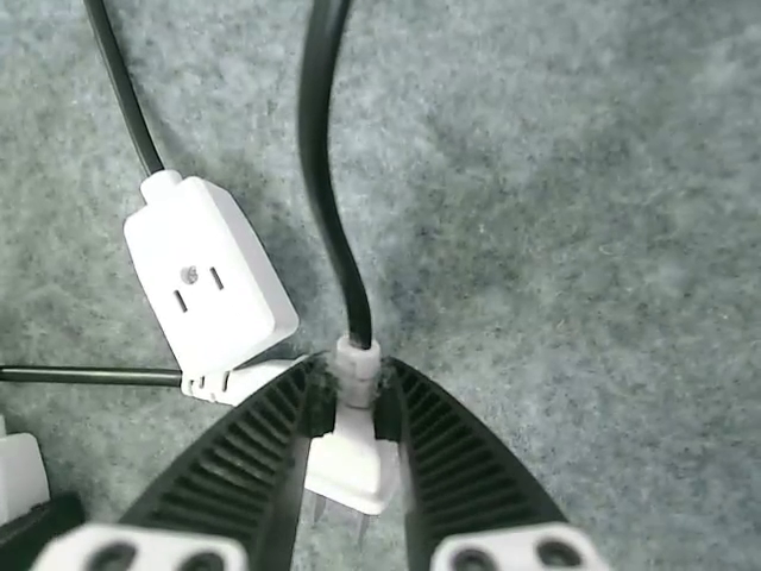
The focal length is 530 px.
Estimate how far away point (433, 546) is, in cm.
7.8
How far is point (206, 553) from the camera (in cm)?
7.2
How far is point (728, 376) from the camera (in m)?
0.14
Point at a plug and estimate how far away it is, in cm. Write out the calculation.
Position in the image: (215, 292)
Opposite edges: (158, 173), (247, 360)
Apparent size = √((247 − 158)² + (360 − 173)²) = 207 px
Physical size ≈ 5.8 cm
Distance from the camera = focal length × physical size / apparent size = 530 × 5.8 / 207 = 14.9 cm
